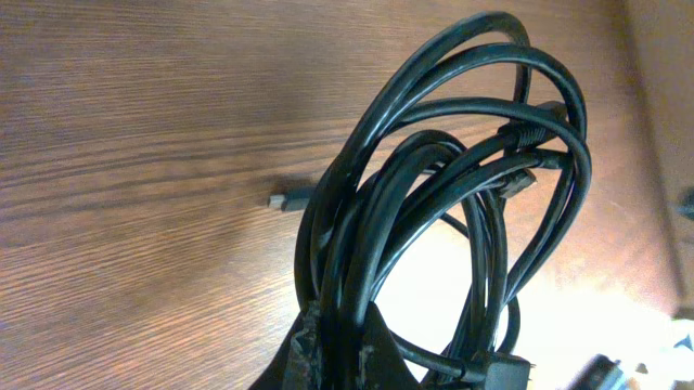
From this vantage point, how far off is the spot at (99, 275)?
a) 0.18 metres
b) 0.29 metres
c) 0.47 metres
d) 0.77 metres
a) 0.18 metres
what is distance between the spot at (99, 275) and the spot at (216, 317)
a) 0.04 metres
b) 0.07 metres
b) 0.07 metres
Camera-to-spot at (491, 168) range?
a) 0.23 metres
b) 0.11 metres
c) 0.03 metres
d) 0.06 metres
b) 0.11 metres
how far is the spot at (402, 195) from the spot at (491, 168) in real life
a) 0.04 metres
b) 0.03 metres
a) 0.04 metres
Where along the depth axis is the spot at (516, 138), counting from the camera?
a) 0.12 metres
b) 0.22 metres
a) 0.12 metres
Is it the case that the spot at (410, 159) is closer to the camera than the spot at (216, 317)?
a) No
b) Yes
b) Yes
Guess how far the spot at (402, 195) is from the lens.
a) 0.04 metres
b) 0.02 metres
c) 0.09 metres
c) 0.09 metres
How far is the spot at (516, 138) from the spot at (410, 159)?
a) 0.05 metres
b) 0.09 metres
a) 0.05 metres
